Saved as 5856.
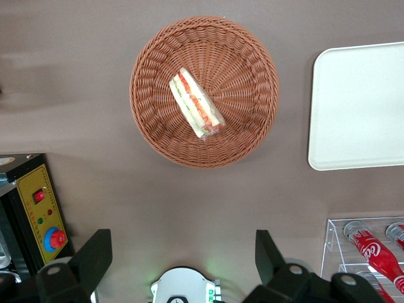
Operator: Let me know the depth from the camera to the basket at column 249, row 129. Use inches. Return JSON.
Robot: {"result_in": 20.7}
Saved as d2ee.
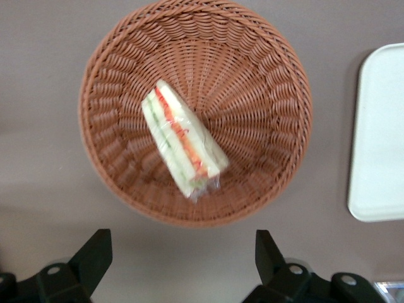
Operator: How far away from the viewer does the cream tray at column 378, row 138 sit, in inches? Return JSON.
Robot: {"result_in": 14.3}
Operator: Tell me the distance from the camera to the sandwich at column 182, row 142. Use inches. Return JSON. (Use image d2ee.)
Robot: {"result_in": 10.7}
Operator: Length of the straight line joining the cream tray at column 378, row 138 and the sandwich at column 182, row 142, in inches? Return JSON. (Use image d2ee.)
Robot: {"result_in": 11.8}
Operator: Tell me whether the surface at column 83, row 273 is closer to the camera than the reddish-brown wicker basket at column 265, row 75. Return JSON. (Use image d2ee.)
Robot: {"result": true}
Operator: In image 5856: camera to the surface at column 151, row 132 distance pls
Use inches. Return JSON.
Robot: {"result_in": 20.4}
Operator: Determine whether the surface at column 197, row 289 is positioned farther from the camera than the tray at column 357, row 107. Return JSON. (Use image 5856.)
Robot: {"result": true}
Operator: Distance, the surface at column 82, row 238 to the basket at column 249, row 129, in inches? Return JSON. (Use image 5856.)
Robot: {"result_in": 21.4}
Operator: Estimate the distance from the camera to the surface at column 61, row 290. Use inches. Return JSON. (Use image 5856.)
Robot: {"result_in": 3.5}
